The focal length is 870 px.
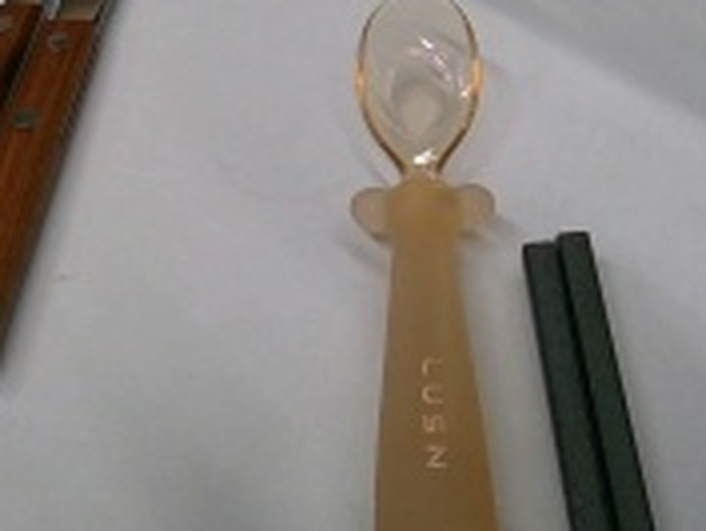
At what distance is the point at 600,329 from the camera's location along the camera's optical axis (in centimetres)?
15.4

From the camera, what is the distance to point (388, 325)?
15.1 centimetres

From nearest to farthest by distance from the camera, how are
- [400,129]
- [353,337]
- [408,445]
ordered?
[408,445] < [353,337] < [400,129]

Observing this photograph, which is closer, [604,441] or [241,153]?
[604,441]

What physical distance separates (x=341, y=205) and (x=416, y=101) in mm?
33

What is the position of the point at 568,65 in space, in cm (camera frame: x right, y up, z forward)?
(5.0, 4.6, 20.1)

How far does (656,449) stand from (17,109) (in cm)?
14.6

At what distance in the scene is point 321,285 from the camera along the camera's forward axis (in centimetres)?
16.9

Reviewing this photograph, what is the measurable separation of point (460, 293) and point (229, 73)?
0.285 feet

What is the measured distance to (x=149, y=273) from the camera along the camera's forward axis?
173 mm

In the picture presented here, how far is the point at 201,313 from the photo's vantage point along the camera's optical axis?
0.545ft

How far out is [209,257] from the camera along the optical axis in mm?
174

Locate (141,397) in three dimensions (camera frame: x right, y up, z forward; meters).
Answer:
(-0.038, -0.023, 0.157)

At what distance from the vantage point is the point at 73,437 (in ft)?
0.500

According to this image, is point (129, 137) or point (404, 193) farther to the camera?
point (129, 137)

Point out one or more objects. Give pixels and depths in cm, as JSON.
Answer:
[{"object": "orange spoon", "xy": [428, 373], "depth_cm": 14.0}]

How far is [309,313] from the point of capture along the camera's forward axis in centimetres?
16.5

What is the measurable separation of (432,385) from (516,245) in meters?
0.045
